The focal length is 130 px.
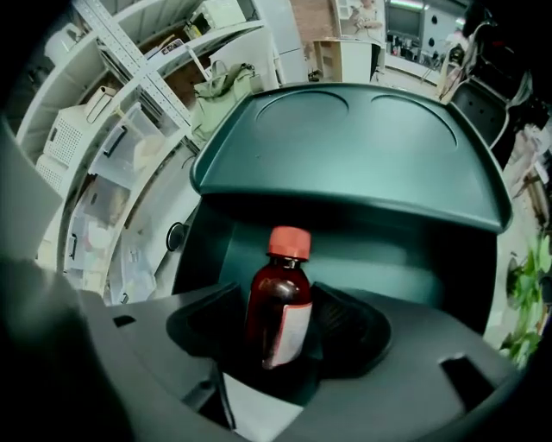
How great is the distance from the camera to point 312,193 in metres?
0.066

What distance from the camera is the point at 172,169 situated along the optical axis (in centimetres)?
118.1

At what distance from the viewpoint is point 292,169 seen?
0.073 metres

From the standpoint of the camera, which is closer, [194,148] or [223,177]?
[223,177]

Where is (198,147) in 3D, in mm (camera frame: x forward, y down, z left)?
(749, -489, 527)

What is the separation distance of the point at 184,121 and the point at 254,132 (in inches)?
34.85

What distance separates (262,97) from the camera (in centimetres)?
11.7

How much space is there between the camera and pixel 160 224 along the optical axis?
1.081 m

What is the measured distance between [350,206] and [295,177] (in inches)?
1.33

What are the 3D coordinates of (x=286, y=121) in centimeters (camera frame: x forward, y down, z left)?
(9.1, -7.9, -0.9)

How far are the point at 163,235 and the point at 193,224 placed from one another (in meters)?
1.403

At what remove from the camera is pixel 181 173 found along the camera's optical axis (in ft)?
3.940

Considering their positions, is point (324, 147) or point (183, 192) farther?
point (183, 192)

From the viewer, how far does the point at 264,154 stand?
84 millimetres

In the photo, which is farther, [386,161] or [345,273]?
[345,273]

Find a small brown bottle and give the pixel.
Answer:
(278,315)

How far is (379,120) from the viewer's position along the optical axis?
0.067m

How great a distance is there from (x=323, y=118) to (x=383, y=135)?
45mm
